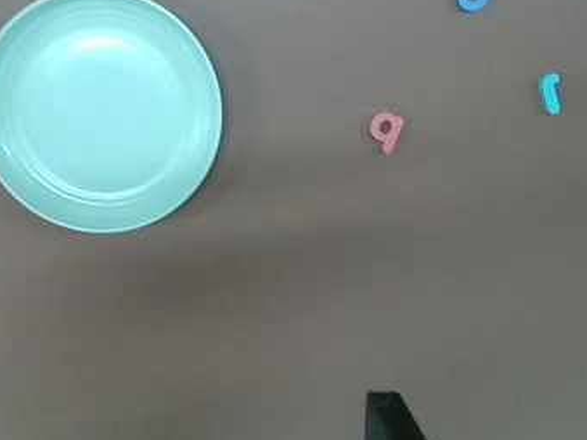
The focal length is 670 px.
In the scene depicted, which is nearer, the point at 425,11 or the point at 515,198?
the point at 425,11

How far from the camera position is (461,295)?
2.037 ft

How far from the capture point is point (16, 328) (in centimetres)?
58.5

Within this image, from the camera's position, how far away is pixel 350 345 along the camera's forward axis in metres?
0.623

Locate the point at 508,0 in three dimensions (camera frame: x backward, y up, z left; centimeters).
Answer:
(-55.2, 17.8, -17.3)

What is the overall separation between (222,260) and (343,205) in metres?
0.115

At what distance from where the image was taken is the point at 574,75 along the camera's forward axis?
0.575 m

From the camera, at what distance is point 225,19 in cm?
53.0

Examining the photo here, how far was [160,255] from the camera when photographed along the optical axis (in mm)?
581

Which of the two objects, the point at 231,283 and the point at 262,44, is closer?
the point at 262,44

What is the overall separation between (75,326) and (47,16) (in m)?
0.271

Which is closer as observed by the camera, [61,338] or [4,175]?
[4,175]

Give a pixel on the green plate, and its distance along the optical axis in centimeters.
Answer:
(97, 110), 53.4 centimeters

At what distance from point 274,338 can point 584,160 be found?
12.07 inches

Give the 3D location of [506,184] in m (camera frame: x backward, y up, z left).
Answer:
(-0.596, 0.032, -0.179)

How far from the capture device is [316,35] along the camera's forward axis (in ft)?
1.778

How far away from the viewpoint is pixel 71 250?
571mm

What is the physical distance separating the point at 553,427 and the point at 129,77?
49.8 cm
